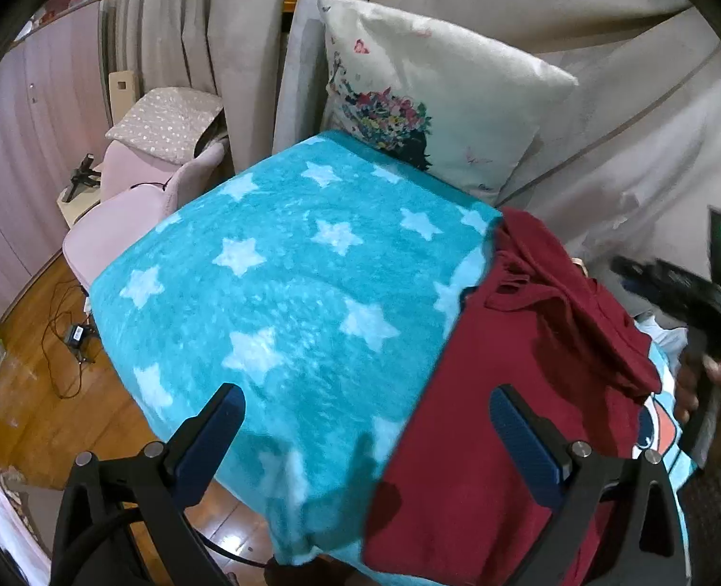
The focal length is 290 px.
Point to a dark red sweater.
(465,424)
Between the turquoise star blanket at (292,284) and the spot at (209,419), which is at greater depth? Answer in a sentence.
The turquoise star blanket at (292,284) is the more distant one.
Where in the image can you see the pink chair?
(145,189)
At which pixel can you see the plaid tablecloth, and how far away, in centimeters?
I'd need a view that shows the plaid tablecloth, and this one doesn't.
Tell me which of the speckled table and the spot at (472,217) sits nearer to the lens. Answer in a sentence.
This photo doesn't show any speckled table.
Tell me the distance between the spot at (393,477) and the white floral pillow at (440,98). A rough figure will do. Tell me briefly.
Estimated: 41 cm.
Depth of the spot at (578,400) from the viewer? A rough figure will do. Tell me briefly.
25 cm.
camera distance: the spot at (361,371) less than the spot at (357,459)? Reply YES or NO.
NO
